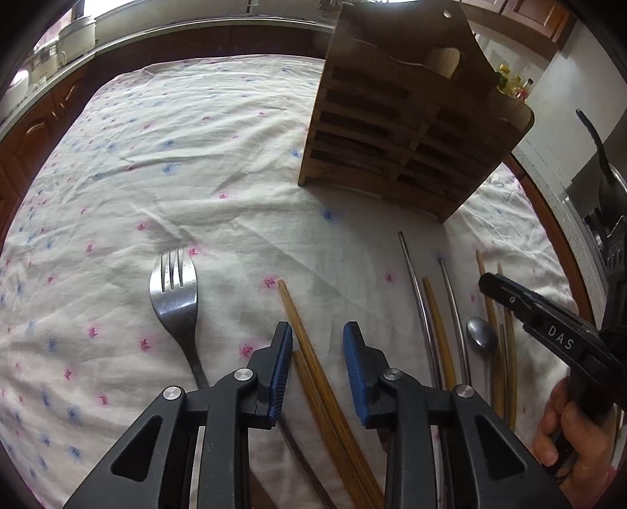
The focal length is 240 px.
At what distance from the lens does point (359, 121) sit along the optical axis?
13.9 cm

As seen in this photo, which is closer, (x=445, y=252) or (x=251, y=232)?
(x=251, y=232)

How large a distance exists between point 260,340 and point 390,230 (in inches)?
5.21

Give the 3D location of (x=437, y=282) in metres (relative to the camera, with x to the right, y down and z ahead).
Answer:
(0.098, 0.012, 0.179)

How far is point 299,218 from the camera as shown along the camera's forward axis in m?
0.174

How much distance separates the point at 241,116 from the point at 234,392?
0.266 meters

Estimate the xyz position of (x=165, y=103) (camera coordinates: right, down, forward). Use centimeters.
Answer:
(-20.2, -21.9, 21.7)

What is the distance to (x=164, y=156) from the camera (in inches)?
6.82

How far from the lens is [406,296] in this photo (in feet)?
0.545

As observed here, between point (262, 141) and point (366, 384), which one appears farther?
point (262, 141)

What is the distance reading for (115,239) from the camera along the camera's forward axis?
0.130 m

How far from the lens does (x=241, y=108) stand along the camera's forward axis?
0.231m

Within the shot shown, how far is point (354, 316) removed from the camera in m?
0.149

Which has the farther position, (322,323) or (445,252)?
(445,252)

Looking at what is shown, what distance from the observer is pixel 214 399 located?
0.065 meters

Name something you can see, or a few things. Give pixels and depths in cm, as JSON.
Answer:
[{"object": "slatted wooden utensil holder", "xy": [404, 129], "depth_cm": 13.9}, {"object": "steel fork", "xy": [176, 298], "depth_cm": 11.8}, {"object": "spoon", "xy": [481, 333], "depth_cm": 15.9}]

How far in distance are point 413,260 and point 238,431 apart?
171 millimetres

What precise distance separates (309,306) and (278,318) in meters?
0.021
